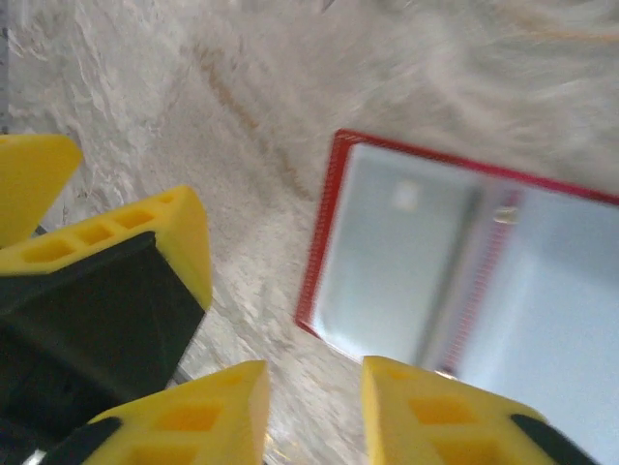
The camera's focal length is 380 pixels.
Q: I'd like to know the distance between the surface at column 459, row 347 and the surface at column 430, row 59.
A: 120 millimetres
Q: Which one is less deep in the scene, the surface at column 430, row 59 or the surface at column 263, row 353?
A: the surface at column 430, row 59
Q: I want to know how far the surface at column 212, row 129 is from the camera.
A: 231 millimetres
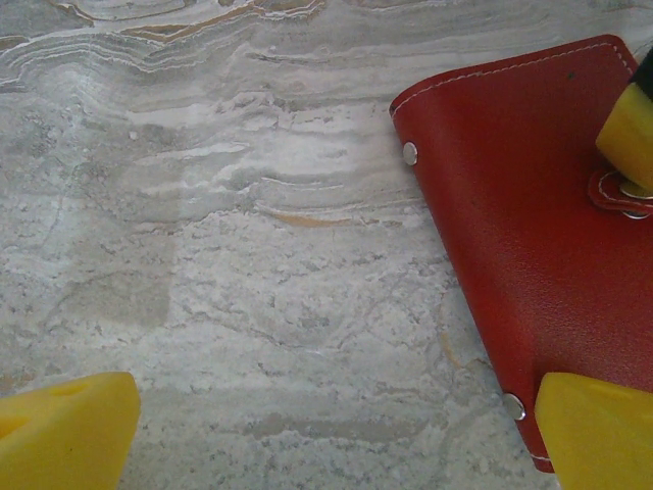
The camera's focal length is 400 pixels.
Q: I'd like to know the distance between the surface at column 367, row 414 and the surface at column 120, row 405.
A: 59 millimetres
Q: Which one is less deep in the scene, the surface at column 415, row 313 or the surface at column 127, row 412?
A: the surface at column 127, row 412
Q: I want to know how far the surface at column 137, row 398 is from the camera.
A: 94 millimetres
